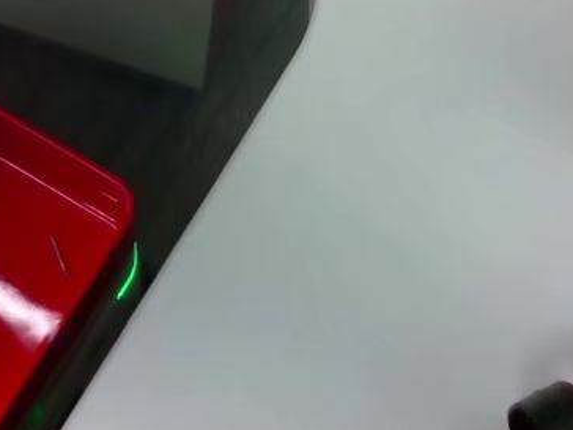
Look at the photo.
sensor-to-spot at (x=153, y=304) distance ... 0.21 meters
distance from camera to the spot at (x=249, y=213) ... 0.22 meters
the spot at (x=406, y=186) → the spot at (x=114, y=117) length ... 0.90 meters
